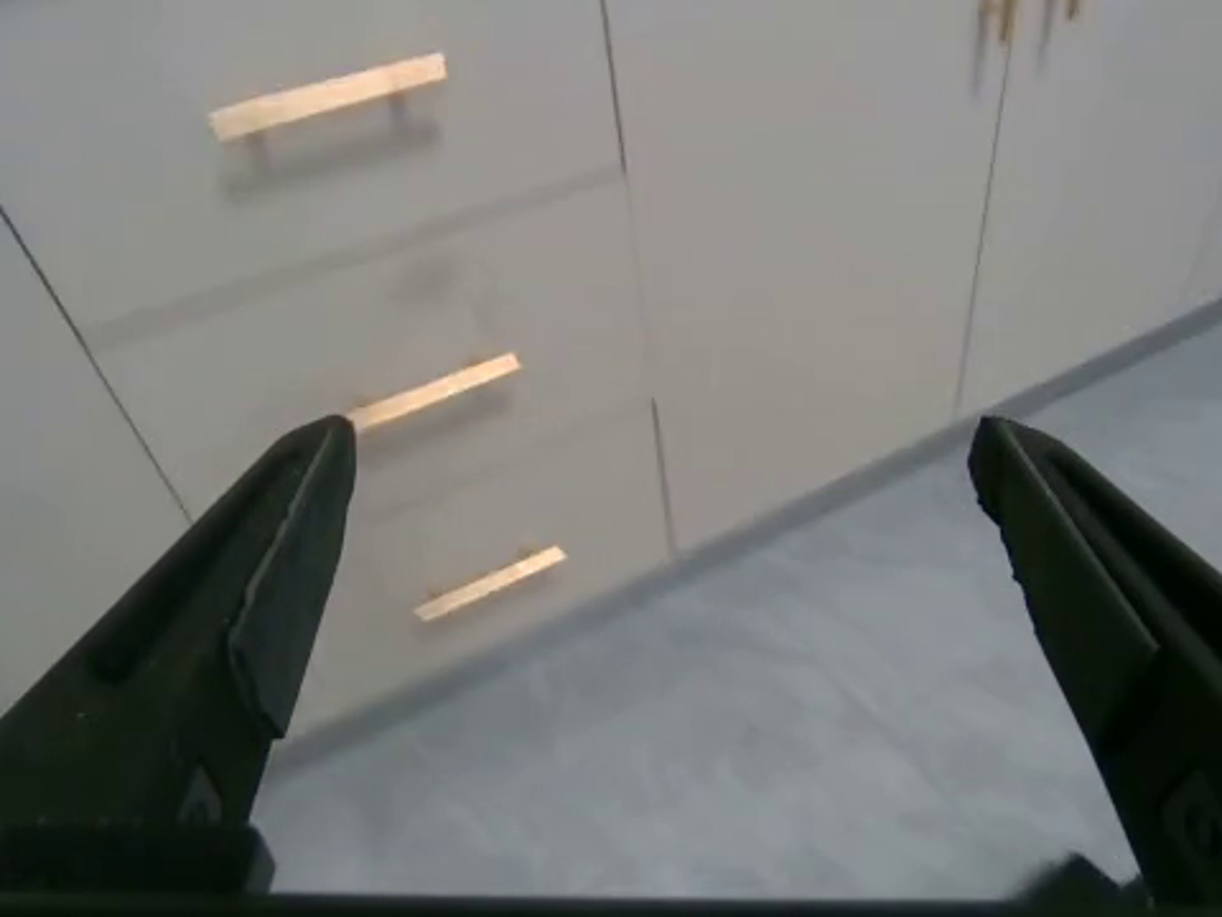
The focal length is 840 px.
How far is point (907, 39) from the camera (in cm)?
70.5
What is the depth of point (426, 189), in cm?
57.9
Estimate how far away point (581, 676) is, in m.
0.854
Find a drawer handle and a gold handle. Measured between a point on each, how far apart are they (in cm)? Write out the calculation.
Drawer handle: pixel (273, 110), depth: about 50.1 cm
Gold handle: pixel (490, 370), depth: about 67.6 cm
Difference in the image plane: about 17.6 cm
Depth difference = 67.6 - 50.1 = 17.5 cm
Total distance = sqrt(difference in the image plane^2 + depth difference^2) = sqrt(17.6^2 + 17.5^2) = 24.8 cm
